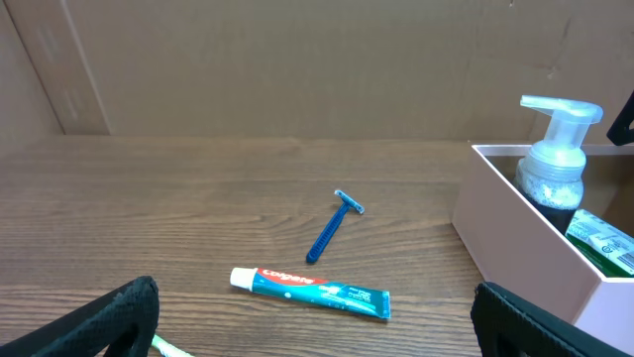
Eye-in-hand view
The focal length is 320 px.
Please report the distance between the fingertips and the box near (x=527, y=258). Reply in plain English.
I estimate 22.2 cm.

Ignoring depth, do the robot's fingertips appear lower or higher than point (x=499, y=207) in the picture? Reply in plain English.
In the picture, the robot's fingertips appear lower than point (x=499, y=207).

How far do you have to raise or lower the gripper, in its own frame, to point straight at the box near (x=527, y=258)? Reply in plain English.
The up/down move of the end effector in its own frame that lines it up with the box near (x=527, y=258) is 9.0 cm down.

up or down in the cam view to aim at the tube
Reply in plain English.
Down, in the image.

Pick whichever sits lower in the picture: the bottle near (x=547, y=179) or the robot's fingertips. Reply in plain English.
The robot's fingertips are lower in the picture.

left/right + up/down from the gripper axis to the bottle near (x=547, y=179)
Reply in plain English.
Go 18.9 cm to the right and 4.4 cm down.

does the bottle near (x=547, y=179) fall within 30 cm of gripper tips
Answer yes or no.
yes

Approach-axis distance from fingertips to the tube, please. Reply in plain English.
13.6 cm forward.

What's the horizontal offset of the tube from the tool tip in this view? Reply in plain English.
It's 1.2 cm to the right.

